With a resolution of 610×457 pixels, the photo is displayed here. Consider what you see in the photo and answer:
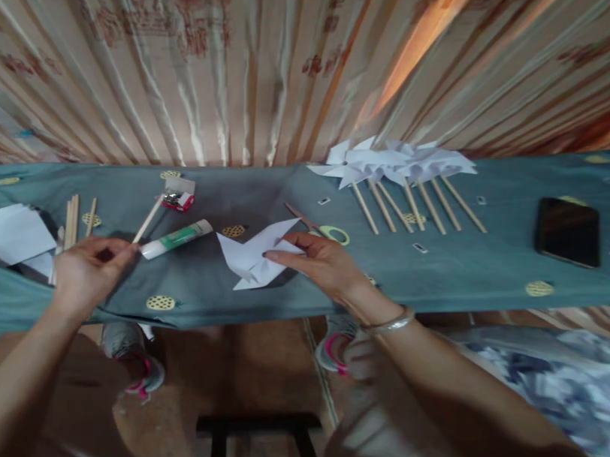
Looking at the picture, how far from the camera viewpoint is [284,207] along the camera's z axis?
1.425 ft

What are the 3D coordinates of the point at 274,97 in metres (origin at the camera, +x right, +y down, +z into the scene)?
(-0.070, -0.381, 0.541)

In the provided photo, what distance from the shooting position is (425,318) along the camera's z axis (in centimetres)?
96.6

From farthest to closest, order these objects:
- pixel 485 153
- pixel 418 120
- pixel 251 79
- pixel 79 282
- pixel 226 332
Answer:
pixel 485 153
pixel 418 120
pixel 226 332
pixel 251 79
pixel 79 282

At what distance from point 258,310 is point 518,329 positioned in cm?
49.5

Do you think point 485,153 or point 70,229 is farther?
point 485,153

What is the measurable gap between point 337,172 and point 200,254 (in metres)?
0.323

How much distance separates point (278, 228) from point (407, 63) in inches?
24.23

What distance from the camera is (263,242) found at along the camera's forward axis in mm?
281

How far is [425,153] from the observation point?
0.509m

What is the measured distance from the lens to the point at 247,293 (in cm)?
33.7

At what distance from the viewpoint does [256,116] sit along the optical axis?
22.00 inches

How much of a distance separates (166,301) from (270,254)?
0.176 m

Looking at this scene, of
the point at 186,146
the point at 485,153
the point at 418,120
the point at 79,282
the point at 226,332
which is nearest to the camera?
the point at 79,282

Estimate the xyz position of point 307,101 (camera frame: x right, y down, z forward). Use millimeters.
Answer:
(-2, -382, 583)

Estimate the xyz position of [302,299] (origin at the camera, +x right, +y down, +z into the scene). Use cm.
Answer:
(-0.6, 13.5, 35.5)

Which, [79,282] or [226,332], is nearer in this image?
[79,282]

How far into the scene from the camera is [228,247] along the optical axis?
0.267m

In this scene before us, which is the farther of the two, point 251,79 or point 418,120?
point 418,120

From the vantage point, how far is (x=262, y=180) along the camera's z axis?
44.9cm

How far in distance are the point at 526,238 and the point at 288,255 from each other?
43.9 centimetres

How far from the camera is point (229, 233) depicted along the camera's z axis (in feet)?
1.232

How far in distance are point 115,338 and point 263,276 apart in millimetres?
604
